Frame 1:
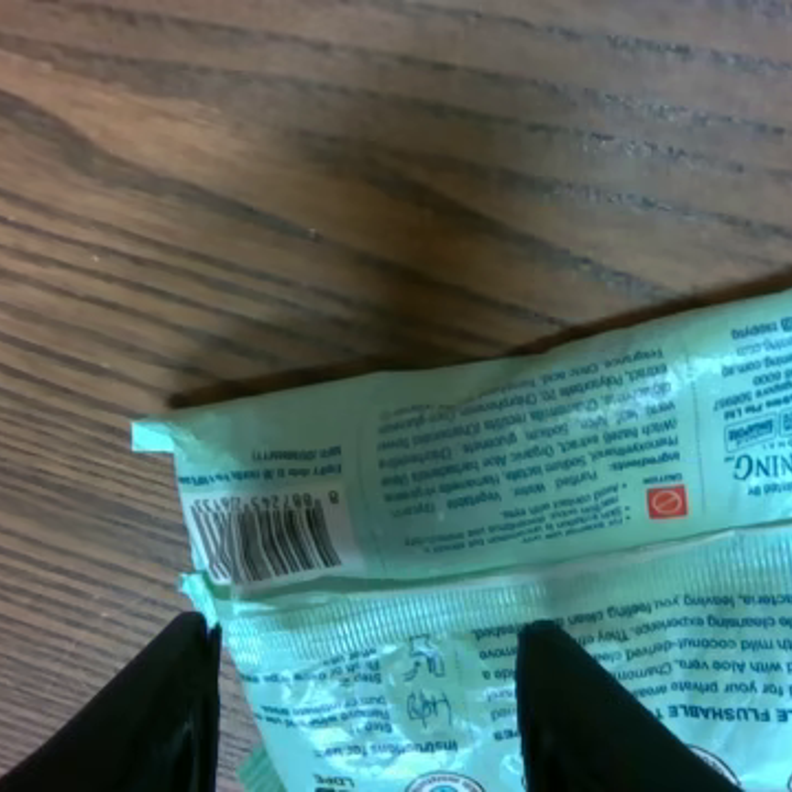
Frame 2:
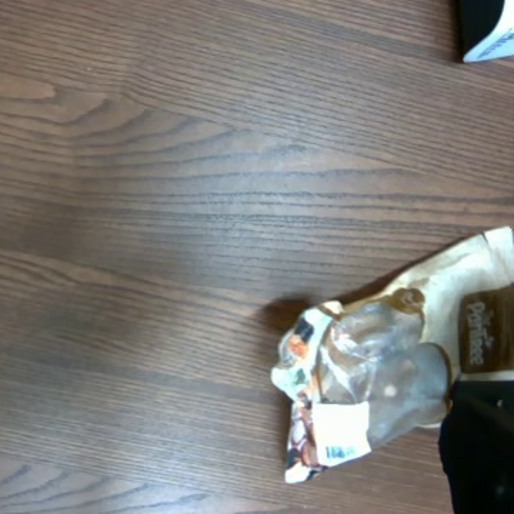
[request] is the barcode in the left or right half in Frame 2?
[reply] right
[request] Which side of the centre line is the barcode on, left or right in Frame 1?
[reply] left
